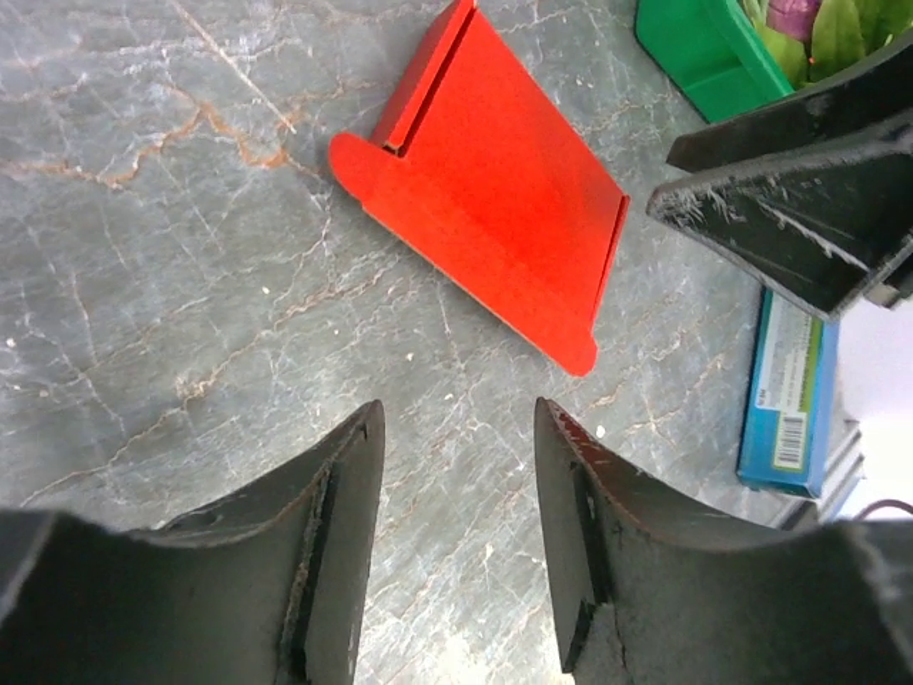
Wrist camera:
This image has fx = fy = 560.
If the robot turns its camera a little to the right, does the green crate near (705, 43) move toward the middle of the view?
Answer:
Yes.
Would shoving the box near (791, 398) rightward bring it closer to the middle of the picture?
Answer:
No.
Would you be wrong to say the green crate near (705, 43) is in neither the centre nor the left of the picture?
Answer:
No.
